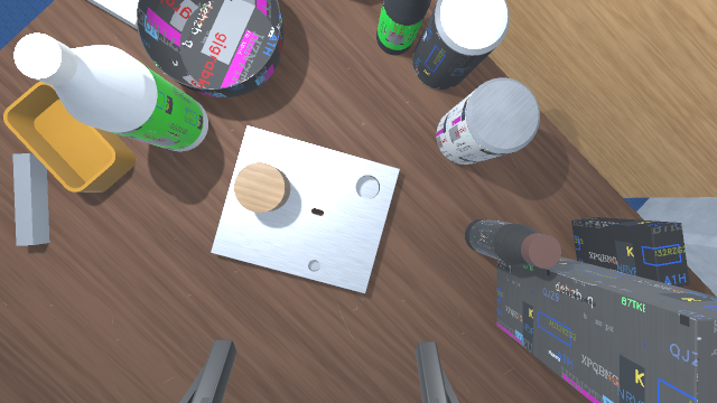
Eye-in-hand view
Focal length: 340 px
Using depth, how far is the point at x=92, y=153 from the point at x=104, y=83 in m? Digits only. 0.20
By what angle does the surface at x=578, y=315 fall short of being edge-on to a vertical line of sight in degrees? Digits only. 0
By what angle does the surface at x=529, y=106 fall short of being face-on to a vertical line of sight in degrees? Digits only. 1
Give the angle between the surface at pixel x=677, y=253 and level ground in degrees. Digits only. 0
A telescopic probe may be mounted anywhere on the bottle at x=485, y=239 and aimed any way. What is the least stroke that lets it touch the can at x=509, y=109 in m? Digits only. 0.07
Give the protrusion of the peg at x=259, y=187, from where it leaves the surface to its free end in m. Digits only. 0.04
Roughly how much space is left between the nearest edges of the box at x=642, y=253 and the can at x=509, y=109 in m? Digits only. 0.14
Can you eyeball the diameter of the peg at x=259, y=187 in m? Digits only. 0.05
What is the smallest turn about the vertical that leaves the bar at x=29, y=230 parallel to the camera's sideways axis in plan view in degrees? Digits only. 88
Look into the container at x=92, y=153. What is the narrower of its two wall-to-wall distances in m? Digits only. 0.06
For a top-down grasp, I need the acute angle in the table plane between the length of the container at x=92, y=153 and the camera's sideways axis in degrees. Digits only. 48
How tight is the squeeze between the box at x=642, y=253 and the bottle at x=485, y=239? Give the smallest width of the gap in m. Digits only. 0.10
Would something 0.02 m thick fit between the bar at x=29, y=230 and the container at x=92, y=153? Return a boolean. False
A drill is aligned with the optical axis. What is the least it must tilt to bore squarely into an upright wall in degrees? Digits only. 87
